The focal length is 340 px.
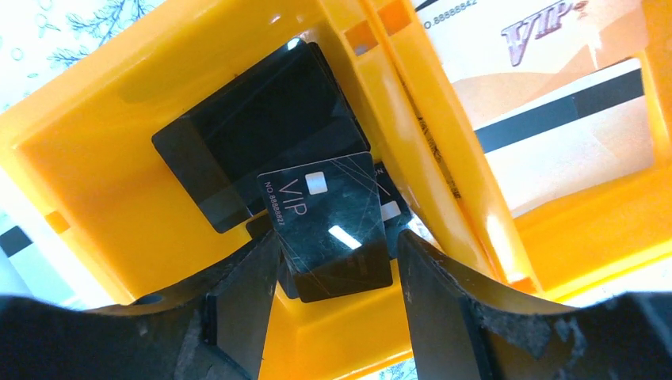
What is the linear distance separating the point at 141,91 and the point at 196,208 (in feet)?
0.240

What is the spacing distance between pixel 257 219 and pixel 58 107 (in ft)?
0.281

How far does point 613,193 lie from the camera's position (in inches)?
7.05

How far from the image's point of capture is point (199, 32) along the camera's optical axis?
9.7 centimetres

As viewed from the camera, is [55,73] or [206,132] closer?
[206,132]

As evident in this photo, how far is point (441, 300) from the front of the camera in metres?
0.085

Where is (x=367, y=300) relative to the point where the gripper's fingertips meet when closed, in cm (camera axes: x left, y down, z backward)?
(-1.8, 4.6, -5.6)

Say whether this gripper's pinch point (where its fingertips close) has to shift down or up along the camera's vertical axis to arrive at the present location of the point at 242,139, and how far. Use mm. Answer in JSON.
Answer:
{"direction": "up", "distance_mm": 42}

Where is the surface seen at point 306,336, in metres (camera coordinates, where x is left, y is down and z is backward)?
(0.020, 0.085, -0.204)

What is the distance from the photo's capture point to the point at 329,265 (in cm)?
16.1

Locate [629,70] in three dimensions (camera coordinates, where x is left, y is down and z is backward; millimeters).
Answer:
(-138, -59, -161)

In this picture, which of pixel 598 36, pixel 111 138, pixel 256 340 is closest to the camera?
pixel 256 340

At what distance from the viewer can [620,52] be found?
6.26 inches

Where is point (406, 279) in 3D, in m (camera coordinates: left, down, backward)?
(-0.025, 0.032, -0.128)

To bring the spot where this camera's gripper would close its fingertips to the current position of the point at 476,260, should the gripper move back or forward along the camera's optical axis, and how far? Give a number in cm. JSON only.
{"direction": "back", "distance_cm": 3.2}

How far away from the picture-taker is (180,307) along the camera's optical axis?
6.5 centimetres

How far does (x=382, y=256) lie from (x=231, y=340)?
8.6cm

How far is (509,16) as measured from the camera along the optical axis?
155 mm

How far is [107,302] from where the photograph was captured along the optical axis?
0.429 ft

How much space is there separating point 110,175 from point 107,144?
13mm

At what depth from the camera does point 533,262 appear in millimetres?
167

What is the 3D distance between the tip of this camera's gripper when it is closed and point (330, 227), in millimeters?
6

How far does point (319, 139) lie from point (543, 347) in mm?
113

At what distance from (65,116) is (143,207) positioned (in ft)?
0.186

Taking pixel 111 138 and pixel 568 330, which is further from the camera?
pixel 111 138

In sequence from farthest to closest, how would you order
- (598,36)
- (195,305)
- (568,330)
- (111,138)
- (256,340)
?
(598,36)
(111,138)
(256,340)
(195,305)
(568,330)

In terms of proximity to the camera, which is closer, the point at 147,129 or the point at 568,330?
the point at 568,330
